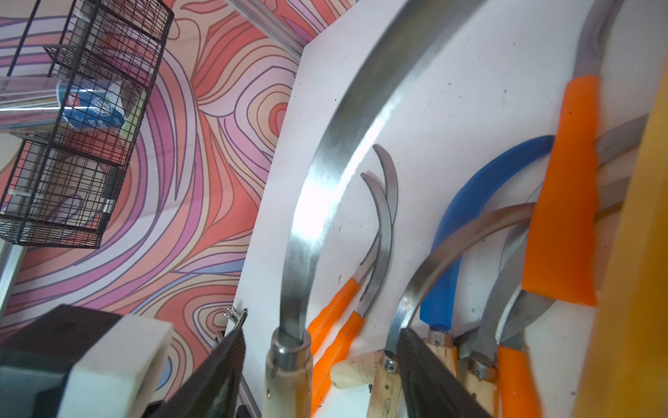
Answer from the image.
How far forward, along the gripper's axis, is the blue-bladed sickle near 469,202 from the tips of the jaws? 0.120 m
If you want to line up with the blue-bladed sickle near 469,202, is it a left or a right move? right
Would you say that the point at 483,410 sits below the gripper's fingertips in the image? yes
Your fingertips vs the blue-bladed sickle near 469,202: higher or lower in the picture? lower
